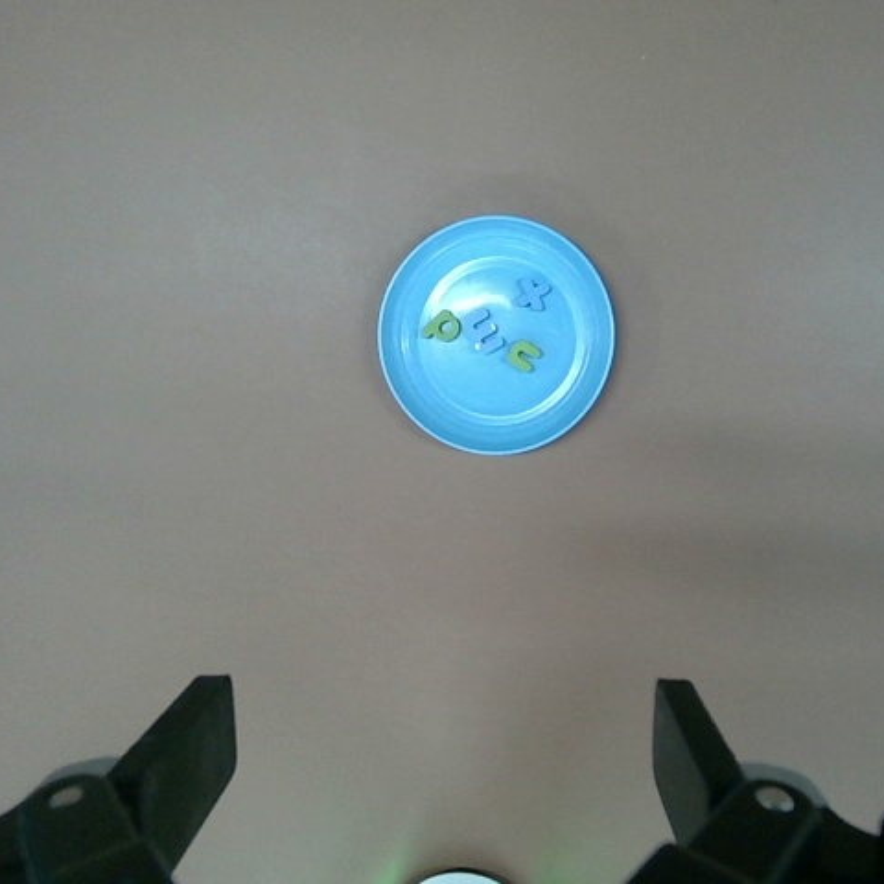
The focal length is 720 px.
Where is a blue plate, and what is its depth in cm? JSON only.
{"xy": [496, 317], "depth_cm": 61.3}
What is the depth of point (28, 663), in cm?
69.4
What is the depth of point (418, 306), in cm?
61.2
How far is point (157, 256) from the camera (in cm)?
62.6
